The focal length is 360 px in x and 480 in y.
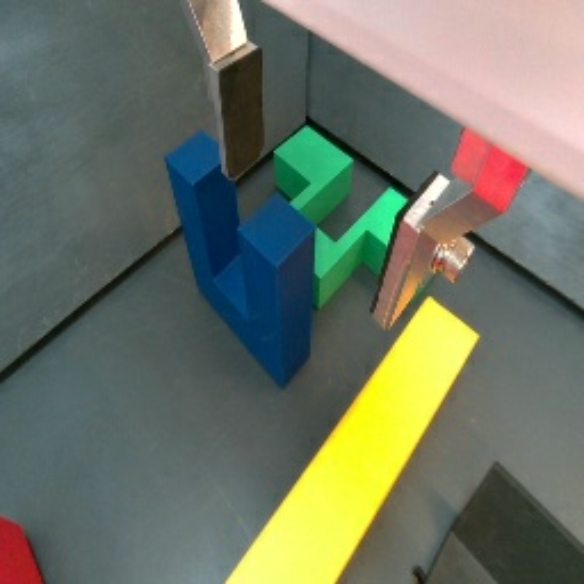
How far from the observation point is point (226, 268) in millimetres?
264

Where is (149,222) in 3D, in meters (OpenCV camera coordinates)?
(-0.119, -0.048, 0.313)

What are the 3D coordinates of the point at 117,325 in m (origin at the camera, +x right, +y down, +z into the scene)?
(-0.135, 0.018, 0.286)

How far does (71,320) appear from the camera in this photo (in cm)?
28.9

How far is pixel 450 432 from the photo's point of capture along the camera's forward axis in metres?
0.238

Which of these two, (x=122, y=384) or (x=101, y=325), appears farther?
(x=101, y=325)

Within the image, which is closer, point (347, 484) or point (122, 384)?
point (347, 484)

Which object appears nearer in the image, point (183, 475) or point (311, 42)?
point (183, 475)

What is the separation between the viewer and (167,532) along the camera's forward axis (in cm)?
21.4

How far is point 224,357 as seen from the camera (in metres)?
0.270

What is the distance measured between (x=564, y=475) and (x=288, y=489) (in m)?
0.174

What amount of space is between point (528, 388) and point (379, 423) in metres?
0.127

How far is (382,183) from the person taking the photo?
1.168 feet

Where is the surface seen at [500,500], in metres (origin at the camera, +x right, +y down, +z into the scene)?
(0.116, 0.083, 0.190)

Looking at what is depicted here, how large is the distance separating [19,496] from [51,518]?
27 mm

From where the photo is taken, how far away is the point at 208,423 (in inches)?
9.68

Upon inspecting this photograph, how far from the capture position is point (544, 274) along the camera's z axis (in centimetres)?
28.4

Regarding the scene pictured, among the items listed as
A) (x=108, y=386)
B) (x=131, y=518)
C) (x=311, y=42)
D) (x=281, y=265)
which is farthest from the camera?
(x=311, y=42)

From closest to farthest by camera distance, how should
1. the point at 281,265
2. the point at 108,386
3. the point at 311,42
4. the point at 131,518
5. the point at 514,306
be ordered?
the point at 281,265
the point at 131,518
the point at 108,386
the point at 514,306
the point at 311,42

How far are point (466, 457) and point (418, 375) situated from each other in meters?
0.057

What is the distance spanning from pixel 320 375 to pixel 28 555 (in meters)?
0.194

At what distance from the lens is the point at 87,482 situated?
0.229 m

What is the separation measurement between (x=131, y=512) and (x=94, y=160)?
0.204 m
